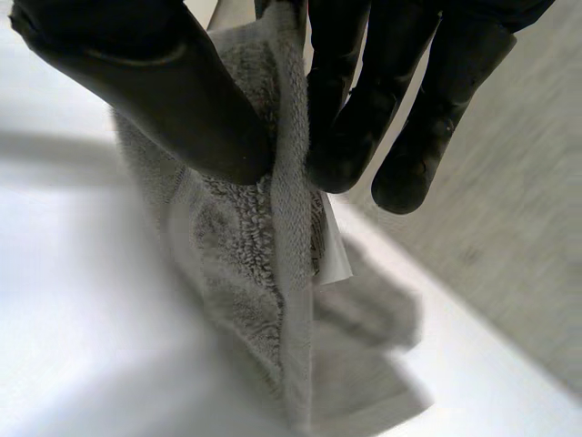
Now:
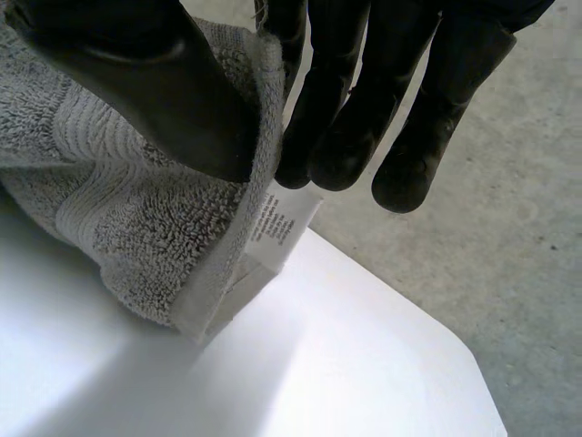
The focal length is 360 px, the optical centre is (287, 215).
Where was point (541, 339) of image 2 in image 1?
out of view
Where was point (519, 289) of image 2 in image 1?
out of view
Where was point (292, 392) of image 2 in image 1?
out of view
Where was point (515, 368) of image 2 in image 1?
out of view
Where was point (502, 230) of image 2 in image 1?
out of view
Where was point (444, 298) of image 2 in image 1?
out of view
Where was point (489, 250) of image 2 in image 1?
out of view
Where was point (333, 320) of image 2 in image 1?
out of view
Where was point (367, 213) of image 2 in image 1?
[569, 329]
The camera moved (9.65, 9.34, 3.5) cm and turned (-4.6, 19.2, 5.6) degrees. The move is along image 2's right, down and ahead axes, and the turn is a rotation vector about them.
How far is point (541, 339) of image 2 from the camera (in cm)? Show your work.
Match in image 1: out of view, so can't triangulate
Depth by eye ≈ 59.1 cm
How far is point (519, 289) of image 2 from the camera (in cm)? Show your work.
Match in image 1: out of view, so can't triangulate
Depth by eye ≈ 58.4 cm
